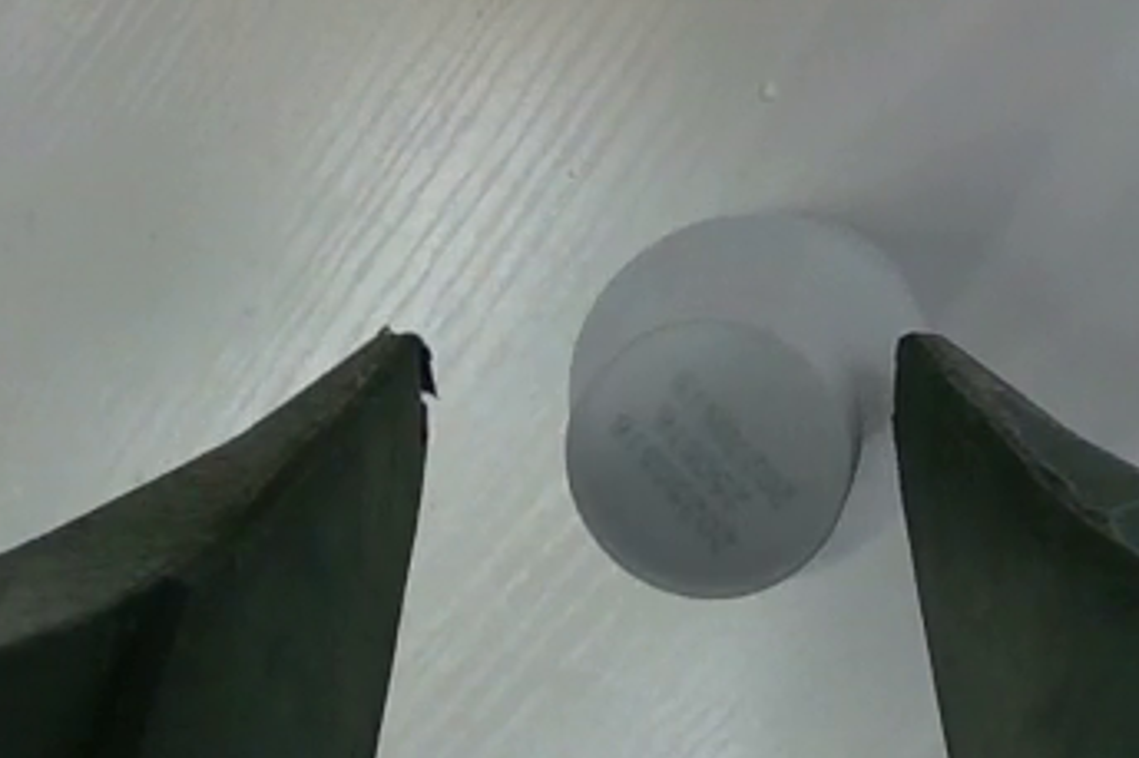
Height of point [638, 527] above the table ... 9.9 cm
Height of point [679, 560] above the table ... 9.9 cm
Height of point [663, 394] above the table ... 9.9 cm
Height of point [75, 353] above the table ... 0.0 cm
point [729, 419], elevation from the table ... 9.9 cm
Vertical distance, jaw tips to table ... 7.7 cm
